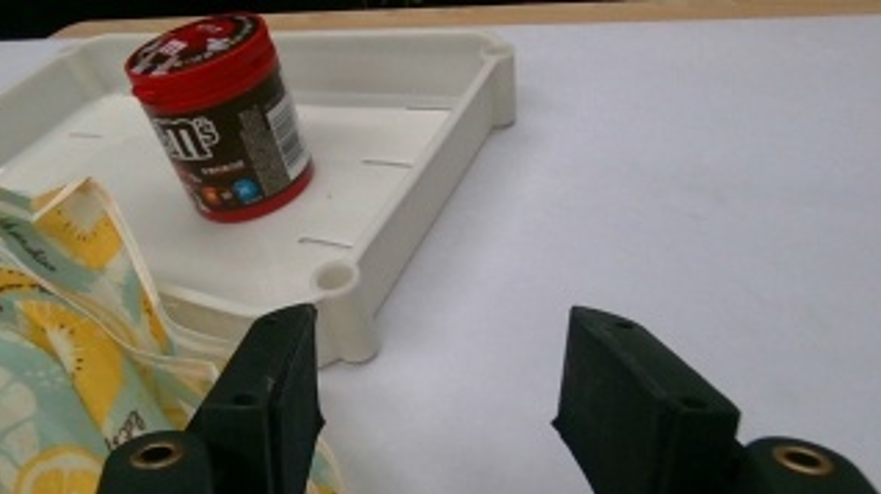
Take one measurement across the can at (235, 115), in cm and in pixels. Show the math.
Physical size ~ 6.1 cm
Edge pixels: (160, 140), (291, 97)
Size in the image = sqrt((291 - 160)**2 + (140 - 97)**2) = 138 px
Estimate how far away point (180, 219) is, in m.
0.305
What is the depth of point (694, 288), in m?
0.211
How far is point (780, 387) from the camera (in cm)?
18.0
